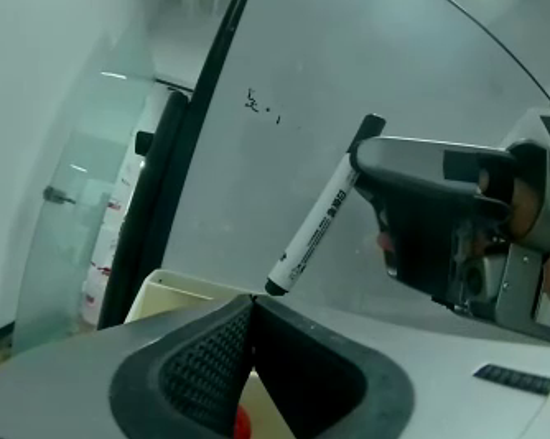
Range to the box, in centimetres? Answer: 16.8
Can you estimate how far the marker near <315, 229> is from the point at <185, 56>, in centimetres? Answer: 289.4
